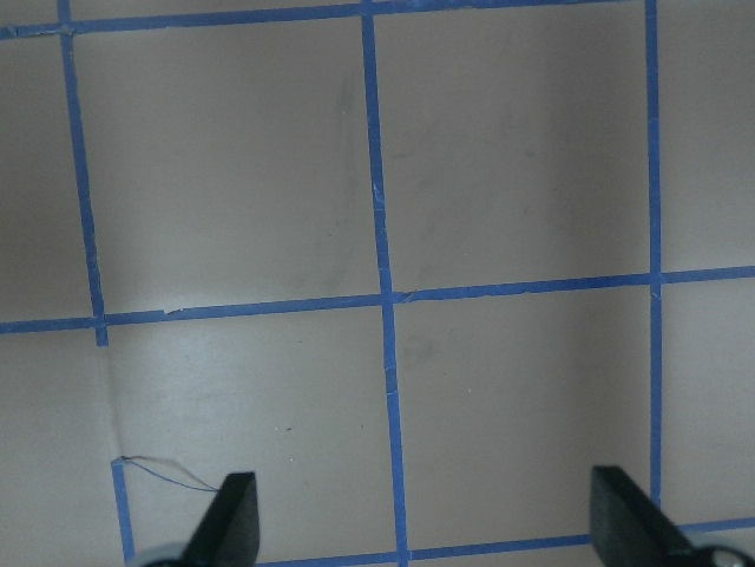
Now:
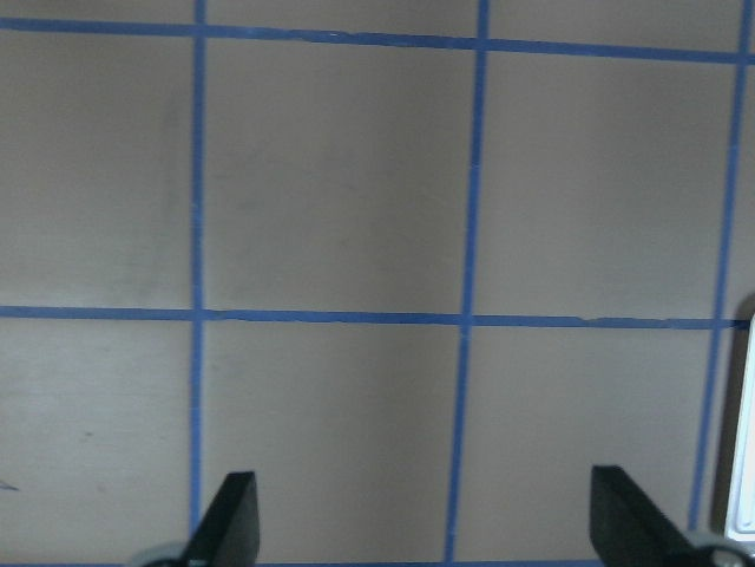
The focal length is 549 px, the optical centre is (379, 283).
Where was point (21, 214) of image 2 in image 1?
[208, 215]
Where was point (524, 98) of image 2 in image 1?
[698, 44]
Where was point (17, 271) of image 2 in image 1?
[207, 272]
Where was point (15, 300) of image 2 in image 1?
[208, 302]
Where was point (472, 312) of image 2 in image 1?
[661, 270]
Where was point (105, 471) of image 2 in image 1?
[306, 465]
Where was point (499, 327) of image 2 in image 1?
[690, 282]
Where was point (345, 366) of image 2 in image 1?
[536, 337]
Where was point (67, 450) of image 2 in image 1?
[268, 447]
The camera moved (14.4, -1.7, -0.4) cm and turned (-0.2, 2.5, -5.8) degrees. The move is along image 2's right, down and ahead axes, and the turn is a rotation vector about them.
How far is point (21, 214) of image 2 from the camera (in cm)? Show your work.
Same point in image 1: (208, 215)
Lens distortion: small
Corrected for the turn = (208, 215) rotated by (0.2, -2.5, 5.8) degrees = (189, 194)
Disparity in x = 189 - 21 = 168 px
Pixels from centre = 189 - 379 = -190 px
Depth = (focal length * move right - pixels from centre * move ahead) / disparity = (549 * 14.4 - (-190) * (-0.4)) / 168 = (7905.6 - 76) / 168 = 7829.6 / 168 = 46.6 cm
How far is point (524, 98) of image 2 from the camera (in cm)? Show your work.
Same point in image 1: (698, 44)
Lens distortion: small
Corrected for the turn = (698, 44) rotated by (0.2, -2.5, 5.8) degrees = (689, 79)
Disparity in x = 689 - 524 = 165 px
Pixels from centre = 689 - 379 = 310 px
Depth = (focal length * move right - pixels from centre * move ahead) / disparity = (549 * 14.4 - 310 * (-0.4)) / 165 = (7905.6 - (-124)) / 165 = 8029.6 / 165 = 48.7 cm
